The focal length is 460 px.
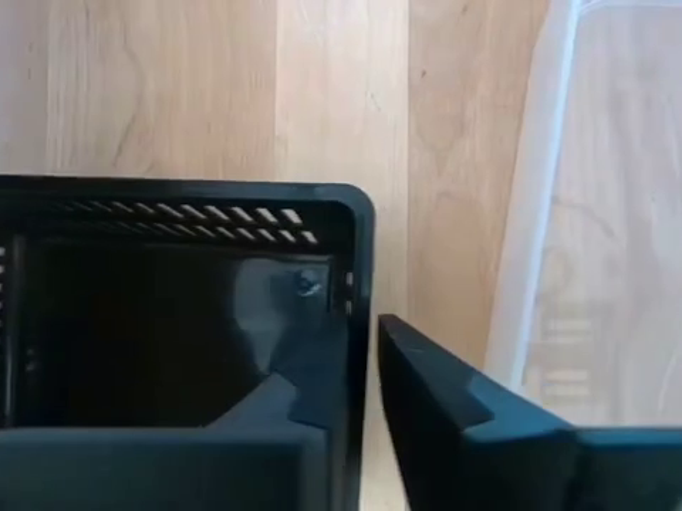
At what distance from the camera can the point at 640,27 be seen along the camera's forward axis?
0.154 metres

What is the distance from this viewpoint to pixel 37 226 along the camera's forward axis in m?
0.159

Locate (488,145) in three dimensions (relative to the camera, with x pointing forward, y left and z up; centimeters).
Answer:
(15.8, -5.0, 3.7)

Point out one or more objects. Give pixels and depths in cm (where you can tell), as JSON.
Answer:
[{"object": "clear basket", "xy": [657, 257]}, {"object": "black slotted basket", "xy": [145, 327], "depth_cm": 16.3}]

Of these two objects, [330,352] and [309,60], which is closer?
[330,352]

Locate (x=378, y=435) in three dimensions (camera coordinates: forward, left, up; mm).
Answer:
(159, -13, -62)

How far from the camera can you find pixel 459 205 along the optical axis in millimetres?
159

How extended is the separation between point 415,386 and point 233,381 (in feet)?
0.325

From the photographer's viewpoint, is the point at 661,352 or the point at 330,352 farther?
the point at 661,352

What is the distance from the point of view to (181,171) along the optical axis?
17.1 centimetres

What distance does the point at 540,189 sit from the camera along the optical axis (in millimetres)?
156

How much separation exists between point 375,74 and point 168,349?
123 millimetres

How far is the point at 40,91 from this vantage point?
179mm

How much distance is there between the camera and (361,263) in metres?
0.092

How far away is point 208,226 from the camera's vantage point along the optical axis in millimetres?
131

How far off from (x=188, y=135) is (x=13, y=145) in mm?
76

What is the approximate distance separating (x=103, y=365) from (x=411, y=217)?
124 millimetres
